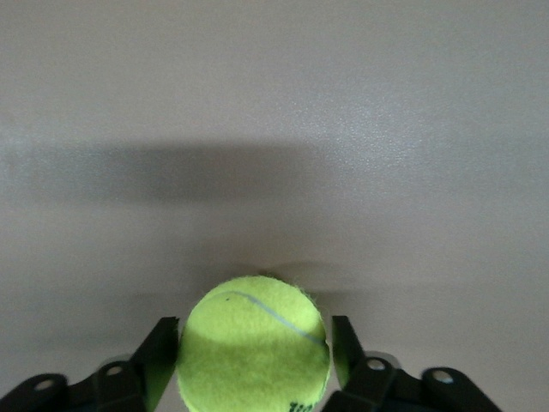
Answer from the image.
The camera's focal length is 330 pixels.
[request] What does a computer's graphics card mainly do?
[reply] Renders images for the display
[request] Length of the straight line joining the yellow tennis ball located at column 253, row 352 and pixel column 427, row 81? Use cm. No need to be exact.
[reply] 14
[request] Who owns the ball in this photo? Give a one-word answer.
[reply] Unknown
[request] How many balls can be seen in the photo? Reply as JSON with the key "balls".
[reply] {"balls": 1}
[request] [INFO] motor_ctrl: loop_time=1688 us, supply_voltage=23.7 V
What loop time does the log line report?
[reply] 1688 us
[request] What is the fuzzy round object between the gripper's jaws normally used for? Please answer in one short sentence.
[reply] It is normally hit back and forth with rackets in a game of tennis.
